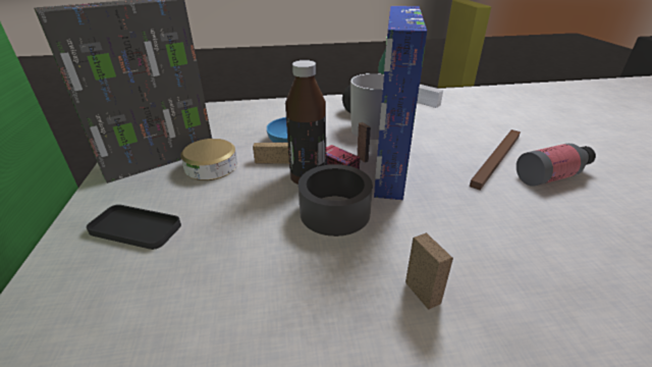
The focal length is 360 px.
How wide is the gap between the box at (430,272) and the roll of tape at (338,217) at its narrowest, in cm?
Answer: 9.6 cm.
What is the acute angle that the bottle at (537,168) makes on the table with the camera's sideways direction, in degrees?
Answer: 21 deg.
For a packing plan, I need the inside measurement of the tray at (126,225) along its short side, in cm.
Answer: 5.1 cm.
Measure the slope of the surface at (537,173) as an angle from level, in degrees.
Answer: 90 deg.
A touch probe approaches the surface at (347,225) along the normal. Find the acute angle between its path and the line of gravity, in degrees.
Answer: 90 deg.
